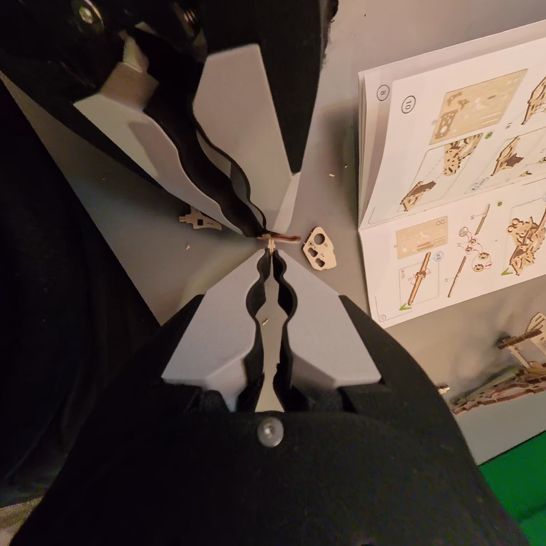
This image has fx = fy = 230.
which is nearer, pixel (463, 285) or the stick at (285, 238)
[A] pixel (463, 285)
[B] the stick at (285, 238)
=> B
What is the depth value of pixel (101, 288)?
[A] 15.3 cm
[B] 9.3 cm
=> A
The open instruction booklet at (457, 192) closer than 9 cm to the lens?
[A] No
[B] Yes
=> A
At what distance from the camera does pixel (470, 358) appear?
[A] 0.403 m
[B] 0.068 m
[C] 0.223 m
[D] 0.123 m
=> C
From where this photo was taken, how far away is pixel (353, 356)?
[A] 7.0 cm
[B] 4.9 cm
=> A
